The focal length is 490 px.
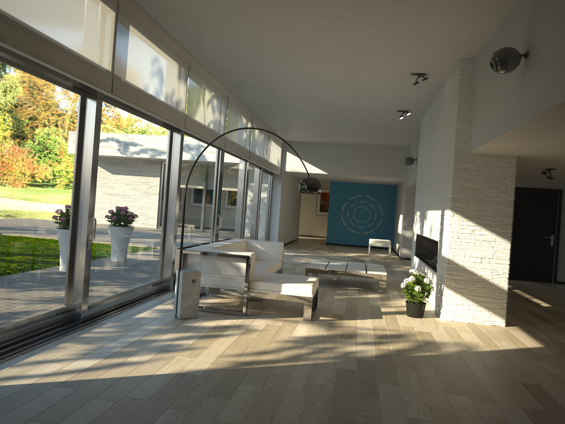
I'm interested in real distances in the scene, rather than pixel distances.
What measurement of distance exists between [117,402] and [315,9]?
3.68 metres

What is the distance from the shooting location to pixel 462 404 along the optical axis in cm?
313

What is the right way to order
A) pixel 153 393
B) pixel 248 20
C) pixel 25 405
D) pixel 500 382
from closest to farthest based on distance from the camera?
pixel 25 405, pixel 153 393, pixel 500 382, pixel 248 20

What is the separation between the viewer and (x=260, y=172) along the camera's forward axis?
11836mm

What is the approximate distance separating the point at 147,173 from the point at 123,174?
570mm

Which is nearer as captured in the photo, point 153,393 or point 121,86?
point 153,393

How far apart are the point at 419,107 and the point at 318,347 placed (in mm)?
5465

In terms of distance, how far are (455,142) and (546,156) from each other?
0.98 metres

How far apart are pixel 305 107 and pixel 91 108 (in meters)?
5.21

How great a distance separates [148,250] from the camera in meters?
5.85

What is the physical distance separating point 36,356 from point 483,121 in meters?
4.57

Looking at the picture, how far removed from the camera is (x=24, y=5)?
3.26 meters

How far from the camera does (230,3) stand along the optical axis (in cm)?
459

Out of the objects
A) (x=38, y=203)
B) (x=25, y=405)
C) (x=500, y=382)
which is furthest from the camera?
(x=38, y=203)

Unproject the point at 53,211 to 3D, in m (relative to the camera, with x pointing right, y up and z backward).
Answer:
(-1.93, -0.05, -4.13)

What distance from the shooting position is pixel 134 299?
5.47 meters

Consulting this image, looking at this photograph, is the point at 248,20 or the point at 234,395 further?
the point at 248,20

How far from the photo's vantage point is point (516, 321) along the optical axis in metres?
5.96

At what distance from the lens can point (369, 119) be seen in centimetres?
976

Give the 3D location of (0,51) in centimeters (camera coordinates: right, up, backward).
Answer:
(-193, 106, -336)

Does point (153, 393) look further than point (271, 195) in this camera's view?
No

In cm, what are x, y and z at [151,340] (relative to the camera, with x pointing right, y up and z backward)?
(-109, -112, -405)

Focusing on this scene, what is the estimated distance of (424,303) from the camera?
229 inches
